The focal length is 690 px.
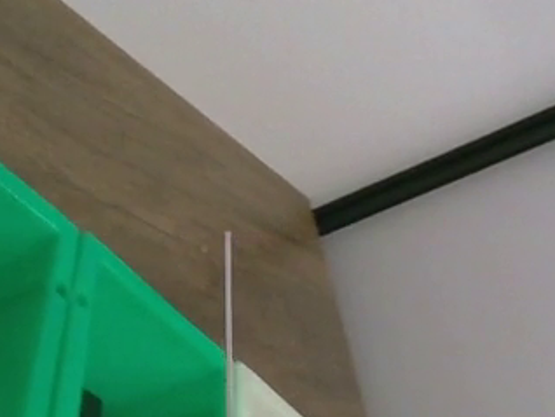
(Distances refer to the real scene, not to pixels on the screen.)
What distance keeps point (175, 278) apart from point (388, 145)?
40.4 centimetres

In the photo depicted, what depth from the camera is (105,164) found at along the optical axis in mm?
481

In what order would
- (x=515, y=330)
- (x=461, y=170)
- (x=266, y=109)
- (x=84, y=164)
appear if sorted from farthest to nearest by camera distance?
(x=461, y=170)
(x=515, y=330)
(x=266, y=109)
(x=84, y=164)

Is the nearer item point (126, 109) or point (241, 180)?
point (126, 109)

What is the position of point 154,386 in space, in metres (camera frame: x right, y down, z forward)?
(-0.064, 0.092, 0.343)

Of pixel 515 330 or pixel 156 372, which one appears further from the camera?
pixel 515 330

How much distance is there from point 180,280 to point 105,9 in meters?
0.222

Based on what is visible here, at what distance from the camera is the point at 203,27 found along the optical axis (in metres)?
0.590

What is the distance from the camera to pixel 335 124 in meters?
0.761

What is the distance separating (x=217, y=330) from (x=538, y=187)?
478mm

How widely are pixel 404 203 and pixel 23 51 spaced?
565mm

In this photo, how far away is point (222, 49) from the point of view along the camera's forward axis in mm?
620

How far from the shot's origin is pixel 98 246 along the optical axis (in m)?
0.285

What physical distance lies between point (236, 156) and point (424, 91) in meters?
0.210

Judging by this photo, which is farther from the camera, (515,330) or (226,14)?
(515,330)

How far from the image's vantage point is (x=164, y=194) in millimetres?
543

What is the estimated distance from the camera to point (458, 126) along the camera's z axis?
825mm

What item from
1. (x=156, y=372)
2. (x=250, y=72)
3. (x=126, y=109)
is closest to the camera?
(x=156, y=372)

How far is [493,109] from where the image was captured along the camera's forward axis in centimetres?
80.8

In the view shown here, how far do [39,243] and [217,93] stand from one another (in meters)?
0.421

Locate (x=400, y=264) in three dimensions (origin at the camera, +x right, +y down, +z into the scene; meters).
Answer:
(0.153, 0.071, 0.871)

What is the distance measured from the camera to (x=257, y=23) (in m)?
0.603

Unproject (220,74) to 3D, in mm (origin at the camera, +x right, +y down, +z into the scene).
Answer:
(-53, -122, 647)
